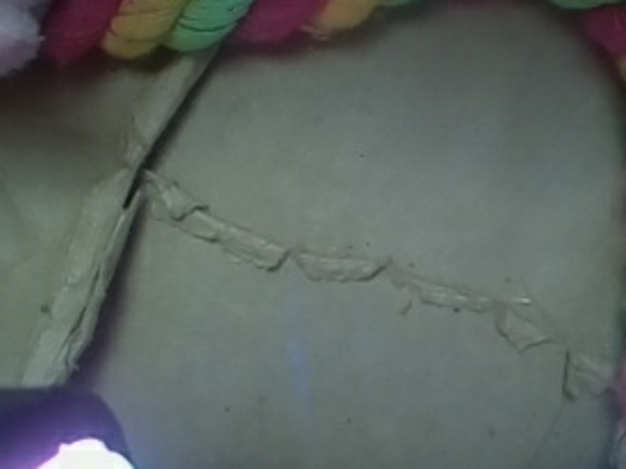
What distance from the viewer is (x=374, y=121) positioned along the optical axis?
13.3cm

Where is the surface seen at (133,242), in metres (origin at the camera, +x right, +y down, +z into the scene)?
(-0.032, 0.001, 0.136)

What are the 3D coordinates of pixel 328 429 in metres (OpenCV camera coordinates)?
(0.003, 0.034, 0.134)

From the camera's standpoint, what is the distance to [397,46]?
13.2cm

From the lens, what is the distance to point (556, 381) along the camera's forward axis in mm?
131

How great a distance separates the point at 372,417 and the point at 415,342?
0.015 meters

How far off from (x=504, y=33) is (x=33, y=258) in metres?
0.092

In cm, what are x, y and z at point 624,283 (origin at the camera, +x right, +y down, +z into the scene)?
(5.5, 0.9, 12.9)

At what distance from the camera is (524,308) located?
13.1 cm

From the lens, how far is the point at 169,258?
0.444 ft

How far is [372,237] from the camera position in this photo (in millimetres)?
133

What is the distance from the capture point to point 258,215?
5.30 inches

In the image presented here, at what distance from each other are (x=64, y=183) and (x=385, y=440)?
0.072 metres

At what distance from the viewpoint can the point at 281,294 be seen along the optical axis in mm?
134

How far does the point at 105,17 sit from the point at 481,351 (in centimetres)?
8.4

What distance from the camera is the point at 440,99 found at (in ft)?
0.433

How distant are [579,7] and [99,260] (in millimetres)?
91
